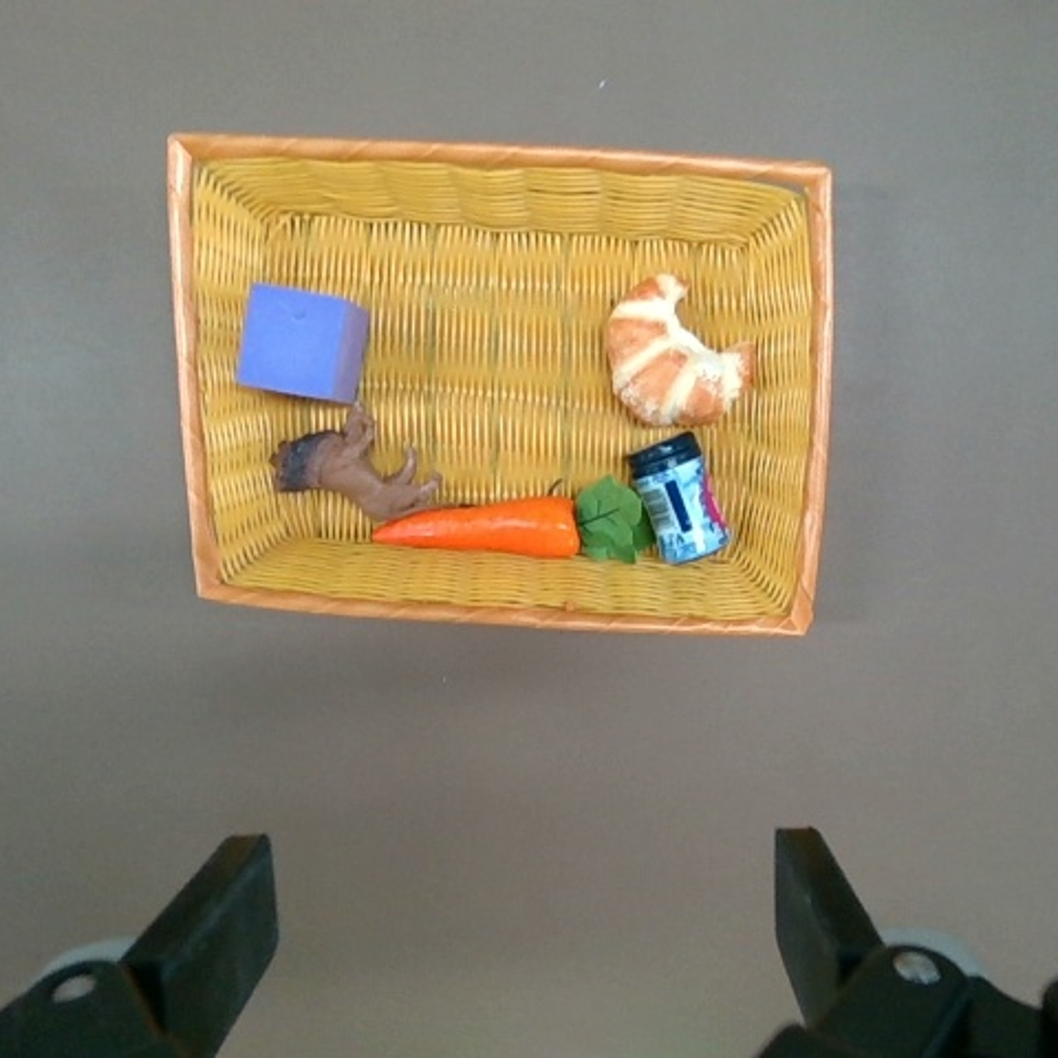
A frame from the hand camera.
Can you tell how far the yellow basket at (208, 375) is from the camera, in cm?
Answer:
About 52.7 cm.
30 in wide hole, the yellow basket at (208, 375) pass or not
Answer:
Yes.
